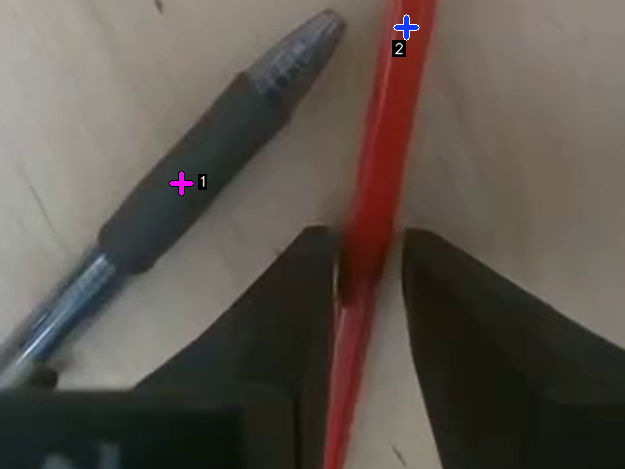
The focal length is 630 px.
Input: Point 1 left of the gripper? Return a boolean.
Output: True
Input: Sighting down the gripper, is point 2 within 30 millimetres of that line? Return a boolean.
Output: False
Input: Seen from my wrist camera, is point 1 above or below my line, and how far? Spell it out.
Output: Fourteen millimetres up.
